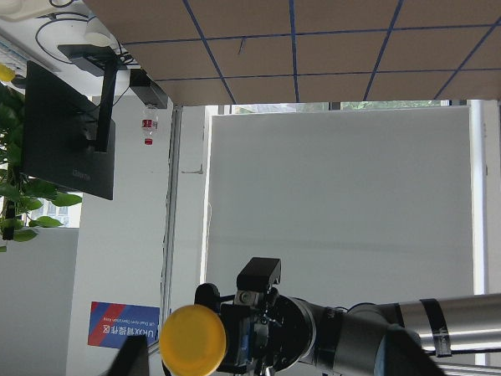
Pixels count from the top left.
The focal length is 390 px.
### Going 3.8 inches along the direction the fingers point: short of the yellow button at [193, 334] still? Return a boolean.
True

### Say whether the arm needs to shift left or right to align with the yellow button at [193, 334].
From what I can see, left.

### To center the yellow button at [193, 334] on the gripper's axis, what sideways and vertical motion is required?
Go 2.0 inches to the left and 3.3 inches down.

